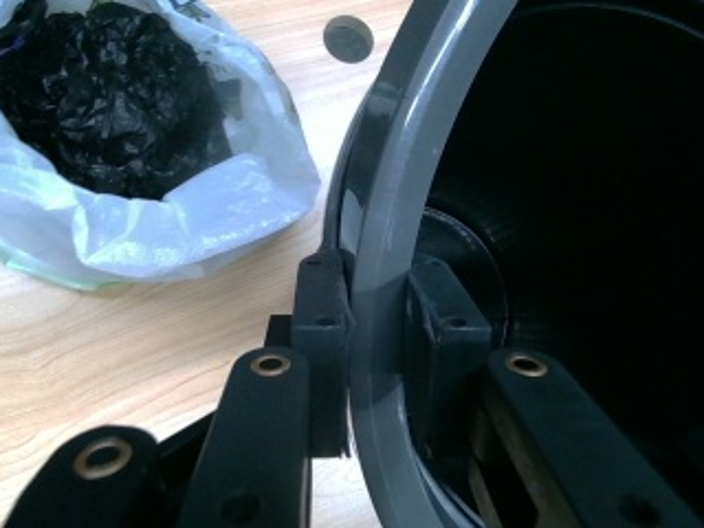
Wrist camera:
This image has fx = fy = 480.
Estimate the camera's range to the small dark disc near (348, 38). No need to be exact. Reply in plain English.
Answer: Approximately 46 cm.
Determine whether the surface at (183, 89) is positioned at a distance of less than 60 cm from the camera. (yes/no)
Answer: yes
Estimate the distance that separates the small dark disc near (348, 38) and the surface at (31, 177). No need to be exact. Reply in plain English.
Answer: Somewhere around 33 cm.
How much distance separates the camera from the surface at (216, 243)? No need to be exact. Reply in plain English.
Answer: Estimated at 26 cm.
